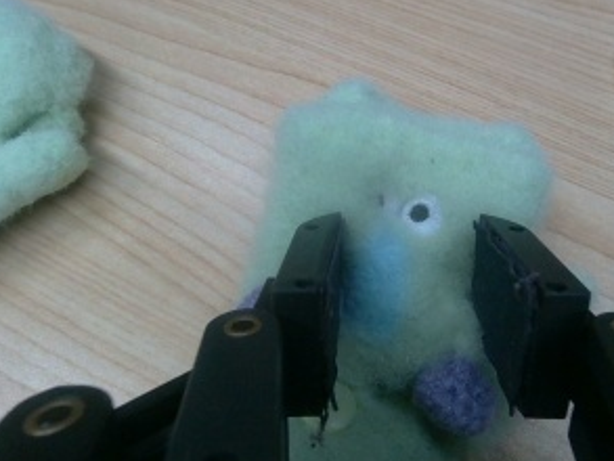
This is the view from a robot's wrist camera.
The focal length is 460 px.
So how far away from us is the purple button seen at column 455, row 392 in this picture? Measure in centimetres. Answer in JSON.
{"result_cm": 8.1}
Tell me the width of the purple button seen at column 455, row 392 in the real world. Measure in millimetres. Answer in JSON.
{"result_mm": 13}
